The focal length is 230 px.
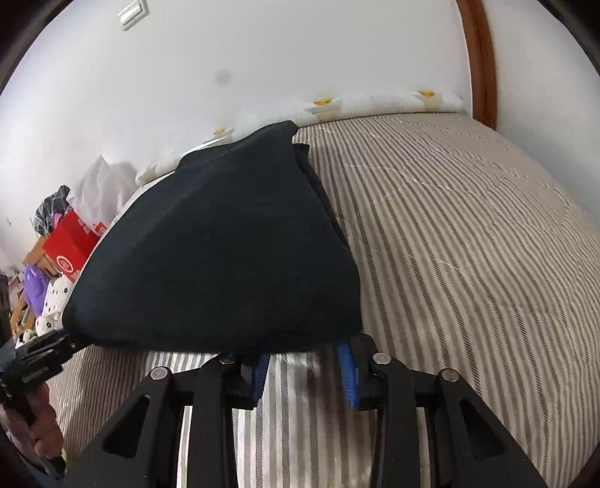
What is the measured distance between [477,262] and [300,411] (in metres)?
0.139

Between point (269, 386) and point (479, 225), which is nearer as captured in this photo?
point (269, 386)

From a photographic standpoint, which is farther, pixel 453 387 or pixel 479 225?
pixel 479 225

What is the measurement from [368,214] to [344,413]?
0.485 ft

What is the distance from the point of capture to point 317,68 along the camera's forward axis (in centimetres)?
36.7

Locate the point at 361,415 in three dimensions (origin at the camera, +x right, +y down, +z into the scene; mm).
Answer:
(27, 73, 85)

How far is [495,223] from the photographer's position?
135 millimetres

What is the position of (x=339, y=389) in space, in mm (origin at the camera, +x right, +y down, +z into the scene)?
(18, 64, 97)

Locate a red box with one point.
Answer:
[71,244]

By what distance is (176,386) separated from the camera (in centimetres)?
6.4

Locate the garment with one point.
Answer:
(221,244)

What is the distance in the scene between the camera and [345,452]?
74 mm

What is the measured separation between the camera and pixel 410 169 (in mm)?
216

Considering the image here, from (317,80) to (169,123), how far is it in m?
0.372

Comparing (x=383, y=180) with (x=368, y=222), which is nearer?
(x=368, y=222)

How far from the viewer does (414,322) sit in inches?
4.31

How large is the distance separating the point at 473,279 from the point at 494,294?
18 millimetres

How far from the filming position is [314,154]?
0.994 ft

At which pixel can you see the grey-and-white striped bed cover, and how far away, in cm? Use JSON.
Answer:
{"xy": [469, 233], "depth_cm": 13.8}

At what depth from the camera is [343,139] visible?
0.323 metres
